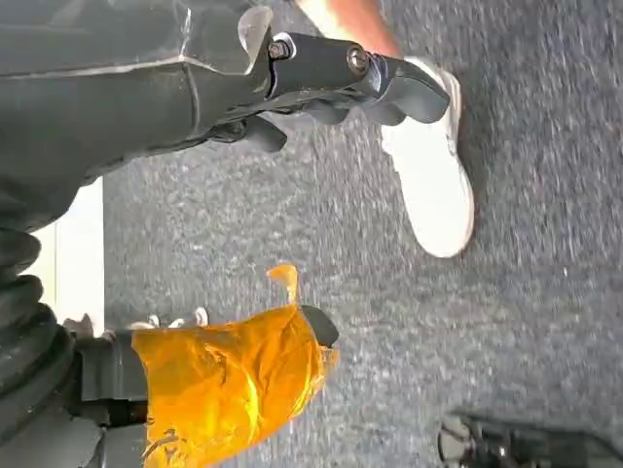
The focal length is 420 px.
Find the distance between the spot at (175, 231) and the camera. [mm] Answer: The camera is 1179 mm from the spot at (175, 231).
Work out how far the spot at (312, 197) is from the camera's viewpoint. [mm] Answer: Approximately 845 mm.
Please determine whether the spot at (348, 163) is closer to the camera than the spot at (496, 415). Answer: no
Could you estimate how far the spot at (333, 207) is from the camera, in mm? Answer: Roughly 808 mm from the viewpoint.
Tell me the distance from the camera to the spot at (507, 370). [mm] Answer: About 586 mm from the camera.
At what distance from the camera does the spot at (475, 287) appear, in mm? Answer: The depth is 620 mm.
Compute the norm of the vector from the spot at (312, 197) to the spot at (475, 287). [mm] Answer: Straight line: 364 mm.
